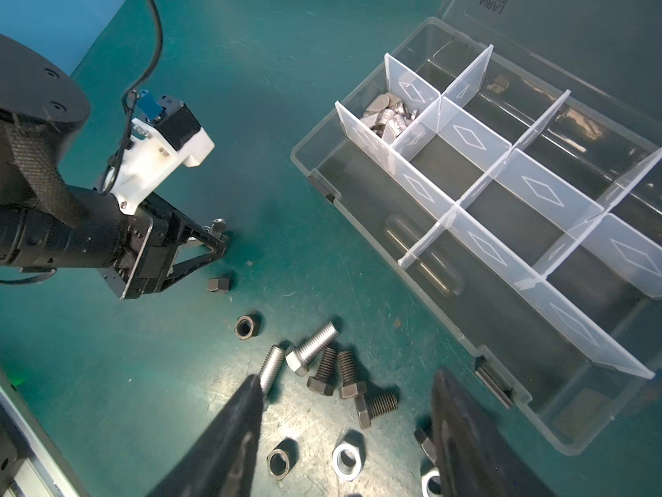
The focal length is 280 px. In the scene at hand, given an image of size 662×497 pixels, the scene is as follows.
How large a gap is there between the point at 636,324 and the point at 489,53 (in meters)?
0.236

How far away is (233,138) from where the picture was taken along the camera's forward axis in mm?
360

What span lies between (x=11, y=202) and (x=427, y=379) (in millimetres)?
306

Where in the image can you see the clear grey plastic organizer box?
(359, 189)

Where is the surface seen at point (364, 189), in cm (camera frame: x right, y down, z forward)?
(3.6, -6.0, 29.5)

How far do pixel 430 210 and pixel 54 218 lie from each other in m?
0.287

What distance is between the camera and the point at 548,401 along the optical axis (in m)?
0.217

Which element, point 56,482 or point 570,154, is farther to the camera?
point 56,482

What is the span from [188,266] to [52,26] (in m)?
0.505

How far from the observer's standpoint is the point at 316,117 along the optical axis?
33.6cm

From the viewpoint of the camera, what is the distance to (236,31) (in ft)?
1.343

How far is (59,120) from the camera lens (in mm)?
142

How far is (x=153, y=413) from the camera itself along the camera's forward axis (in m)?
0.293

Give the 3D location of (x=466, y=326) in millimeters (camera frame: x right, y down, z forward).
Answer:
(118, 63, 242)

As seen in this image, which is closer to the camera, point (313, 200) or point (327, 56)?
point (313, 200)

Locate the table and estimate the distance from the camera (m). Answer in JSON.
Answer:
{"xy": [325, 64], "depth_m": 0.353}

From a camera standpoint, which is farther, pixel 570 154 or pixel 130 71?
pixel 130 71

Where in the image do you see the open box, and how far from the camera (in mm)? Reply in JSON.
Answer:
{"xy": [509, 327], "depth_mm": 234}

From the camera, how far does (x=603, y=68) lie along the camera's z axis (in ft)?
0.739

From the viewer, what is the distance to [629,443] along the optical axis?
7.88 inches
